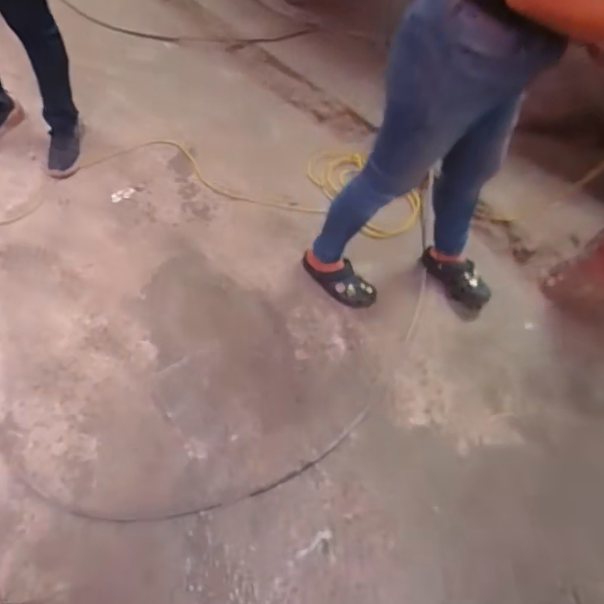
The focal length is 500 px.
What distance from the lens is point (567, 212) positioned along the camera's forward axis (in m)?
1.835

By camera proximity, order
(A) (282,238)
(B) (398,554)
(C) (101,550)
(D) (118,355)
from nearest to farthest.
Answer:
(C) (101,550), (B) (398,554), (D) (118,355), (A) (282,238)

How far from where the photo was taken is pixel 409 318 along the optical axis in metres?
1.635

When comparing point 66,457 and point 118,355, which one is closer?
point 66,457

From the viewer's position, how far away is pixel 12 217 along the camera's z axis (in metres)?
1.506

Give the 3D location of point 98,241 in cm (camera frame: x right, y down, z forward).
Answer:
(-65.6, -19.4, 152.1)

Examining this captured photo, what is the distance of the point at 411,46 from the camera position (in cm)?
104.0

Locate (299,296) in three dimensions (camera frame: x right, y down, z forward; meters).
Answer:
(-0.021, -0.019, 1.560)

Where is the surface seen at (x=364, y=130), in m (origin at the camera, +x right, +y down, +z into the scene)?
(0.215, -0.655, 1.995)

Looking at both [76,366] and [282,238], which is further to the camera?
[282,238]

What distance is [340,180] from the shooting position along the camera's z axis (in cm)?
194.4

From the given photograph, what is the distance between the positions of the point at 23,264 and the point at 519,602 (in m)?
1.548

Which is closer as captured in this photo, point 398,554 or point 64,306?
point 398,554

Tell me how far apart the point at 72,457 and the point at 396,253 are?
1172 mm

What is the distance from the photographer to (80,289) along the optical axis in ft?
4.656

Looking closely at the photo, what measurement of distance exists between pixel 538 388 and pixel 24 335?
1.456 metres

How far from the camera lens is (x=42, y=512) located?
106.7 centimetres

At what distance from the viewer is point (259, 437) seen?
1292 millimetres

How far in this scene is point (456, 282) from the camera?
1638mm

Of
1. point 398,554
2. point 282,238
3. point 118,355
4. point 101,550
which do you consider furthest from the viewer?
point 282,238

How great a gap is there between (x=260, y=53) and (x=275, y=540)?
2.005 meters

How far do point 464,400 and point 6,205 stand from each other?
5.024 feet

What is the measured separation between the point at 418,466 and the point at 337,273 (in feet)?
1.940
